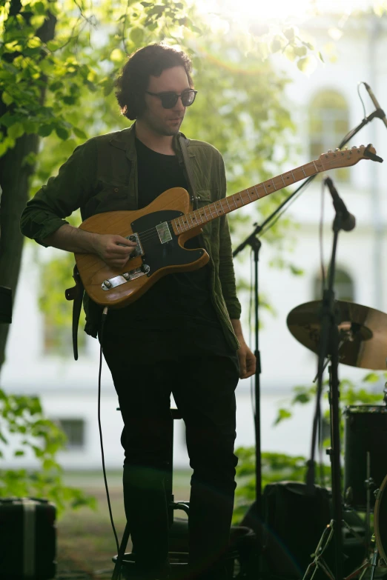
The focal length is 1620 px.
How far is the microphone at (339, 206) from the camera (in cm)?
764.5
